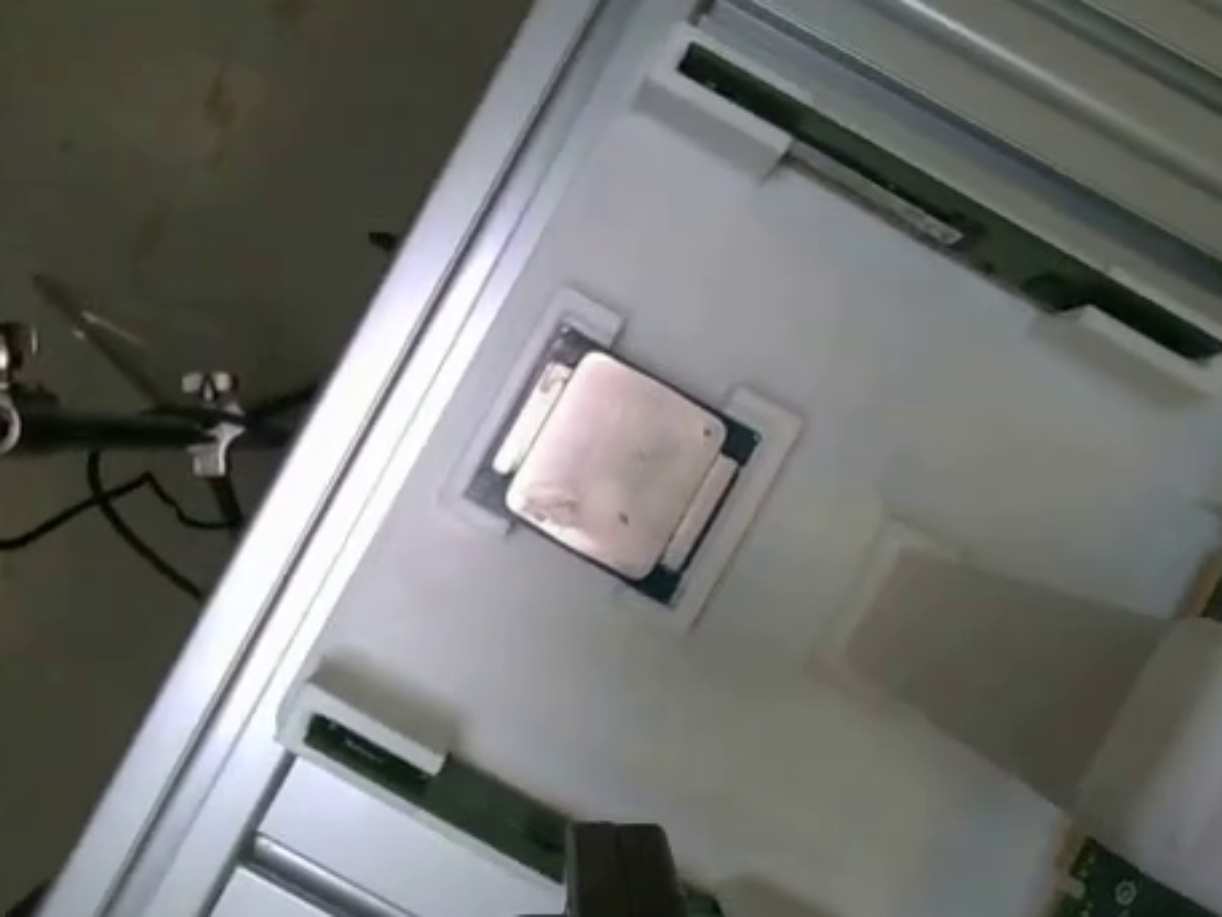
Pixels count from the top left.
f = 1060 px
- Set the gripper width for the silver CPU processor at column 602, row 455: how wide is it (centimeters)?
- 4.9 centimeters
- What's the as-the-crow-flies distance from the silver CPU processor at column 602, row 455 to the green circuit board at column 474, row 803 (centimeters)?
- 8.4 centimeters
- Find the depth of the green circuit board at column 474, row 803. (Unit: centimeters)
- 23.8 centimeters
